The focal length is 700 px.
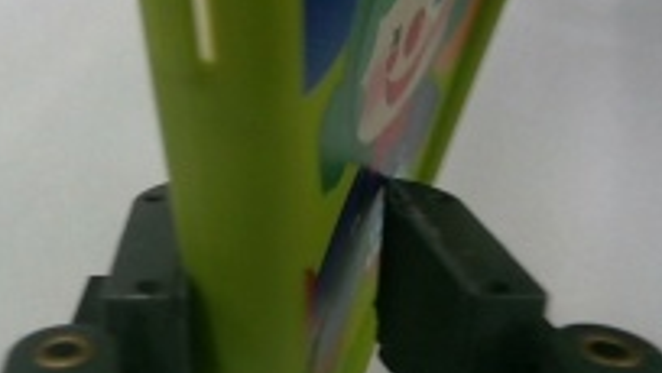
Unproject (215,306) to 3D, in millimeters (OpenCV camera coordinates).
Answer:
(-12, 13, 74)

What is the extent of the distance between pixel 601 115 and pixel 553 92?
1.6 cm

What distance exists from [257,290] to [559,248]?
0.449 feet

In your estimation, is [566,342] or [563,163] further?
[563,163]

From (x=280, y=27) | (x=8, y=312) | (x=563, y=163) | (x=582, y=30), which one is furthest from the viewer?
(x=582, y=30)

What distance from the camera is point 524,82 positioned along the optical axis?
0.759ft

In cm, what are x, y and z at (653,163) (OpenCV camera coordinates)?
(9.3, -0.7, 22.0)

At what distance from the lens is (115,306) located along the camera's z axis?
6.9 centimetres

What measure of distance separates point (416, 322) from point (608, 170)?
144 mm

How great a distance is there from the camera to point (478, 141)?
0.690ft

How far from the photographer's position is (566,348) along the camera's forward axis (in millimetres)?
72

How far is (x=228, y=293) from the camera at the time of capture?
2.84 inches

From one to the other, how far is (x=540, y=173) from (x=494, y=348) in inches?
5.46

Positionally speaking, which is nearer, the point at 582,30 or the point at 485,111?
the point at 485,111

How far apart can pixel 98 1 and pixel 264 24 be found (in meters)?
0.181

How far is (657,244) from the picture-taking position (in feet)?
0.655

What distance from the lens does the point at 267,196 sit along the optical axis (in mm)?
64

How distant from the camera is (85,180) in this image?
171mm

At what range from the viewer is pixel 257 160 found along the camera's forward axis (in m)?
0.062

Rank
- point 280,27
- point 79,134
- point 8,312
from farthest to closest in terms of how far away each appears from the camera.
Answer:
point 79,134, point 8,312, point 280,27

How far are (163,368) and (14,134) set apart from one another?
12.7cm

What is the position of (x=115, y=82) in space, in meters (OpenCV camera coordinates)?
(-0.062, -0.030, 0.194)
